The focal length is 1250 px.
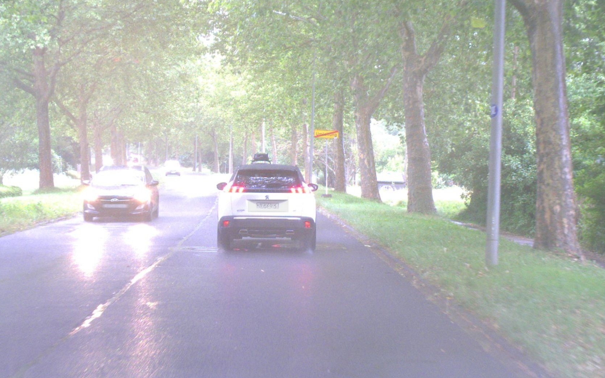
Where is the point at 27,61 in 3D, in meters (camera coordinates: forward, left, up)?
(59.42, 13.11, 6.04)

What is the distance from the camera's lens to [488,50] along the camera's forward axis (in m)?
33.0

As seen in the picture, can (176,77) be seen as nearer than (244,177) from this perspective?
No

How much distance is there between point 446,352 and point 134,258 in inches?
403

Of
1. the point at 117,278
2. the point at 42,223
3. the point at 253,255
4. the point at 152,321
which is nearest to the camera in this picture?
the point at 152,321

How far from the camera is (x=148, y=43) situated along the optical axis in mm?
57164

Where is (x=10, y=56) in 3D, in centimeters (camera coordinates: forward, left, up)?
(5373, 1259, 568)

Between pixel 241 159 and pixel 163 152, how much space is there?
1.34 meters

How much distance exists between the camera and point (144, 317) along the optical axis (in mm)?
12405

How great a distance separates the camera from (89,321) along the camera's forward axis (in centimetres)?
1214

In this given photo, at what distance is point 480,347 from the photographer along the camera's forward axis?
10422 millimetres

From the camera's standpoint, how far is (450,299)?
14.4m

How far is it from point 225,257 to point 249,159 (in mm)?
1813

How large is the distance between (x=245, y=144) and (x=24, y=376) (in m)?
12.6

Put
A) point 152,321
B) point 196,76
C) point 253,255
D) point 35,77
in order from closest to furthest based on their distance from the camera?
point 152,321 < point 253,255 < point 35,77 < point 196,76

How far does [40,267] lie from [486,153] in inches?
1297

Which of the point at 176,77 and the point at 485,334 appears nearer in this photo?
the point at 485,334

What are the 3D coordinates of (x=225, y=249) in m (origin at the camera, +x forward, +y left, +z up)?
(21.38, 1.31, -1.04)

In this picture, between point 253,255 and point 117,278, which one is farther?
point 253,255

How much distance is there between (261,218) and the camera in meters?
21.2

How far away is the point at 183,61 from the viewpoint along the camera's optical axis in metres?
69.9

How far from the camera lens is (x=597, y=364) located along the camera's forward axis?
899 centimetres

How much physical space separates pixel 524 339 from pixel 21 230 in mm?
17935
